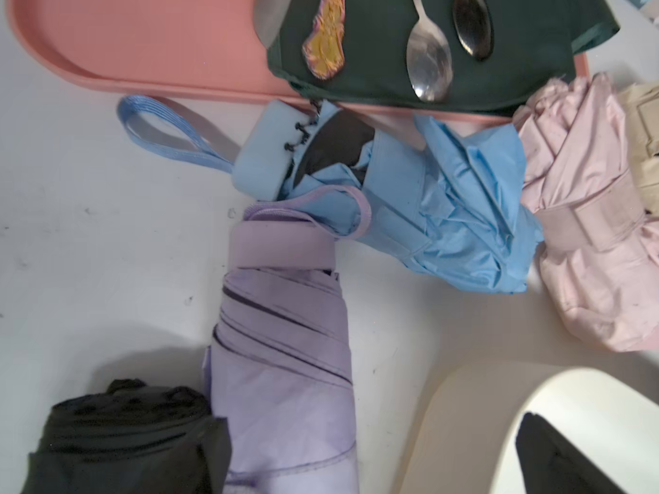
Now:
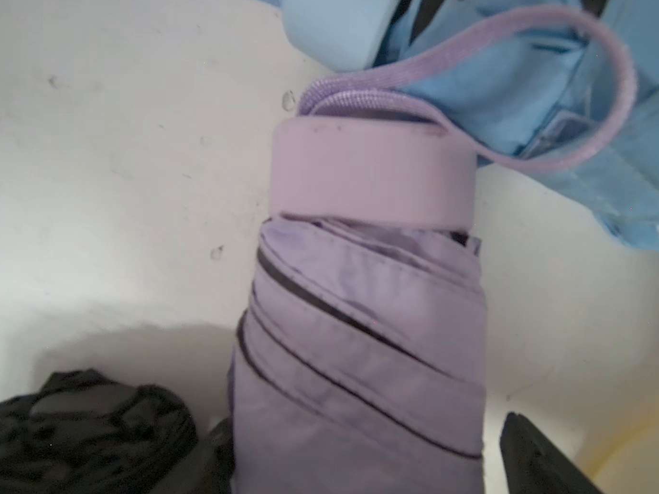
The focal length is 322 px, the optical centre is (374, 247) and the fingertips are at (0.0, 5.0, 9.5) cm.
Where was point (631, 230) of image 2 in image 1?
[408, 263]
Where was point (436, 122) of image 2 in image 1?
[310, 221]
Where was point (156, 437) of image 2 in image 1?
[196, 405]
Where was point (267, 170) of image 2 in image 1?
[221, 251]
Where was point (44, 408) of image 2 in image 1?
[123, 393]
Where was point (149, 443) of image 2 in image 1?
[193, 407]
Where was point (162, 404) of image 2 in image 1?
[193, 393]
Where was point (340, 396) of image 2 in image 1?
[273, 353]
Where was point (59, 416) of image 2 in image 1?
[137, 395]
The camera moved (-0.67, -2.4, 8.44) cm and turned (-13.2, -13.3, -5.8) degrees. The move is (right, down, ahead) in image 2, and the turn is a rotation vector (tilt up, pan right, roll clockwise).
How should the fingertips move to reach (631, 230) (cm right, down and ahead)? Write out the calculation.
Same point in image 1: (408, 263)
Lens distortion: small
With the camera's turn undone = (408, 263) rotated by (13.2, 13.3, 5.8) degrees = (490, 194)
Disparity in x = 490 - 631 = -141 px
Pixels from centre = 490 - 374 = 116 px
Depth = (focal length * move right - pixels from centre * move ahead) / disparity = (322 * (-0.67) - 116 * 8.44) / (-141) = (-215.74 - 979.04) / (-141) = -1194.78 / (-141) = 8.5 cm
Right of the camera = (x - centre x) * depth / focal length = (631 - 374) * 8.5 / 322 = 6.8 cm
Down from the camera = (y - centre y) * depth / focal length = (230 - 247) * 8.5 / 322 = -0.4 cm
Offset = (right, down, depth) - fingertips = (6.8, -0.4, 8.5) - (0.0, 5.0, 9.5) = (6.8, -5.4, -1.0) cm
Between the fingers? no
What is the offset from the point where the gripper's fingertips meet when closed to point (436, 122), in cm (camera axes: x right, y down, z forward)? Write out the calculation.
Same point in image 1: (310, 221)
Lens distortion: small
With the camera's turn undone = (310, 221) rotated by (13.2, 13.3, 5.8) degrees = (391, 142)
Disparity in x = 391 - 436 = -45 px
Pixels from centre = 391 - 374 = 17 px
Depth = (focal length * move right - pixels from centre * move ahead) / disparity = (322 * (-0.67) - 17 * 8.44) / (-45) = (-215.74 - 143.48) / (-45) = -359.22 / (-45) = 8.0 cm
Right of the camera: about 1.5 cm
Down from the camera: about -2.9 cm
Offset = (right, down, depth) - fingertips = (1.5, -2.9, 8.0) - (0.0, 5.0, 9.5) = (1.5, -7.9, -1.5) cm
Between the fingers? no
